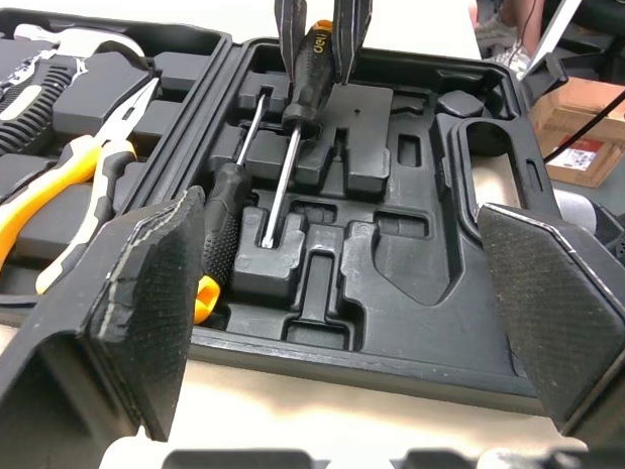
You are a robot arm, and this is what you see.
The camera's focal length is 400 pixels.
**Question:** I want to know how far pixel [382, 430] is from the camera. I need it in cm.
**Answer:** Estimated at 14.9 cm.

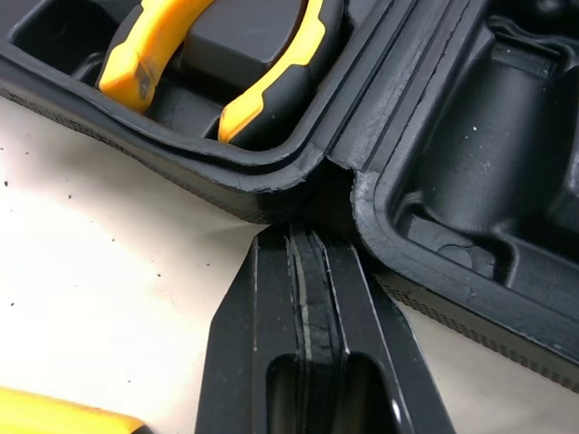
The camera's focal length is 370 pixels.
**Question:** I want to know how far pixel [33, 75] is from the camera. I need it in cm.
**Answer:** Estimated at 8.0 cm.

